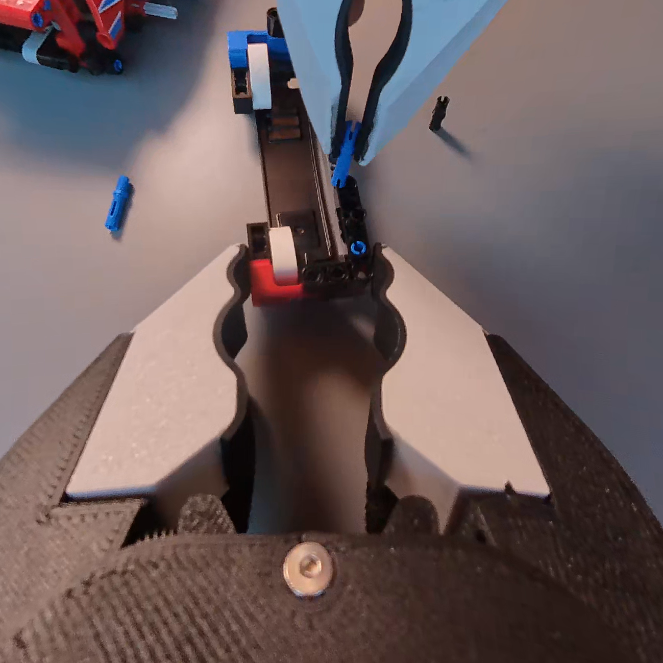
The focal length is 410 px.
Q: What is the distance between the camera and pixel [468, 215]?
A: 16.7 centimeters
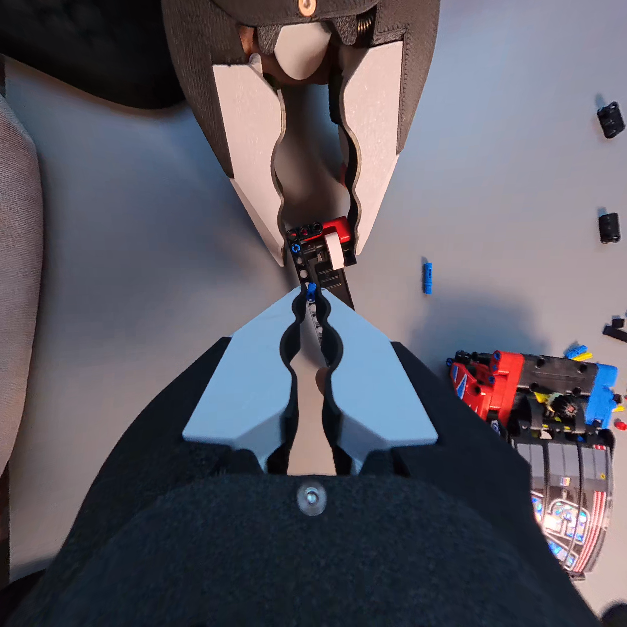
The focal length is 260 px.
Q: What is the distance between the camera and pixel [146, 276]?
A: 18.1 centimeters
